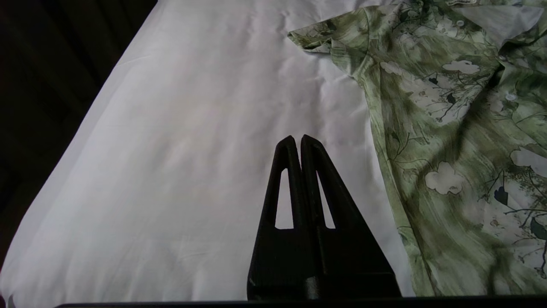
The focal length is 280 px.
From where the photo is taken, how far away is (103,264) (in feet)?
0.848

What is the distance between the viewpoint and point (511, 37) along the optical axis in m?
0.529

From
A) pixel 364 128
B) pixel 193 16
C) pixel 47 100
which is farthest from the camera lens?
pixel 47 100

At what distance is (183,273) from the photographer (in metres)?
0.258

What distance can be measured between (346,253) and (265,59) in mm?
449

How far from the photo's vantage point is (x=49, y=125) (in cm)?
109.9

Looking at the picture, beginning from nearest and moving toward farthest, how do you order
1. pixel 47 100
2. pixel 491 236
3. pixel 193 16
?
pixel 491 236 → pixel 193 16 → pixel 47 100

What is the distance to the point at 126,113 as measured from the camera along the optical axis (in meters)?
0.375

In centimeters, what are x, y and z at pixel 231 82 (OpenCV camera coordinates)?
(-6.7, -11.5, 42.9)

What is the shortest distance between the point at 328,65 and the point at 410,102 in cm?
15.0

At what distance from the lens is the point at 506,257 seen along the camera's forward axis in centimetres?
28.3

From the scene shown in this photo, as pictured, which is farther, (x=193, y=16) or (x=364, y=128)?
(x=193, y=16)

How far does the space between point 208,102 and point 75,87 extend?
117.2cm

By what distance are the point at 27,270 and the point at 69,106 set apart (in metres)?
1.201

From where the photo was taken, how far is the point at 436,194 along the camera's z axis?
31.6 cm

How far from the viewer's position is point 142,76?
42.0cm

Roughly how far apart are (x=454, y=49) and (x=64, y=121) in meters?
1.402

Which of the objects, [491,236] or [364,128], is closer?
[491,236]

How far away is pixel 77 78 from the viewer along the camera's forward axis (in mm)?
1233

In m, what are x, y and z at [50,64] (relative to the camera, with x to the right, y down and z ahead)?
(-0.887, -0.364, 1.082)

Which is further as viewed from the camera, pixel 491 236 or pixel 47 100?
pixel 47 100

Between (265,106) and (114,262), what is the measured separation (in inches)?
10.31

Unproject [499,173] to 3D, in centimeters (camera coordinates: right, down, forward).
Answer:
(27.3, 2.0, 33.6)
